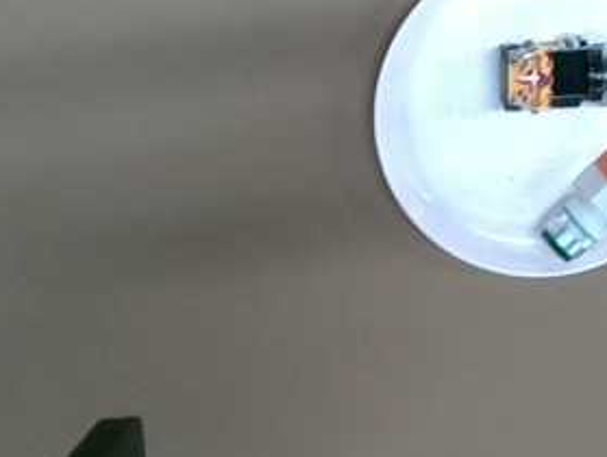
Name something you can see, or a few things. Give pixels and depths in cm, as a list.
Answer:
- switch (564, 75): 41.6 cm

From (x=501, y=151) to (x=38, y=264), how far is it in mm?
268

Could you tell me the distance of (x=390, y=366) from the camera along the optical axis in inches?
20.25

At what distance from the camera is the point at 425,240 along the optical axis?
19.09 inches

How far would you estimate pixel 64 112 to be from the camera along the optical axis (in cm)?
47.6

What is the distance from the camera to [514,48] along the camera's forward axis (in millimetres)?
424

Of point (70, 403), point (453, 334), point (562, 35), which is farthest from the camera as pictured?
point (70, 403)

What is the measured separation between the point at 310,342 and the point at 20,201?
180 millimetres

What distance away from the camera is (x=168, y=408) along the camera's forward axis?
53.5 centimetres

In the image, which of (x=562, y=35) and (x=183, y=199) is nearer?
(x=562, y=35)

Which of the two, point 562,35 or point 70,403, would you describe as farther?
point 70,403

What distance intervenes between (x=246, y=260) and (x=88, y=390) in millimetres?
125

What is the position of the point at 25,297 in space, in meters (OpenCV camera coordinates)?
(-0.154, 0.037, 0.516)

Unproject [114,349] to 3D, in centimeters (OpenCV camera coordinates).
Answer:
(-10.6, 6.8, 52.3)

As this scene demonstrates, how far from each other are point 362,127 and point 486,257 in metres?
0.10

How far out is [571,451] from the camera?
1.727 ft

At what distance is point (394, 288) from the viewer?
0.50 metres

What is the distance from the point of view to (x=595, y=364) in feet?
1.65
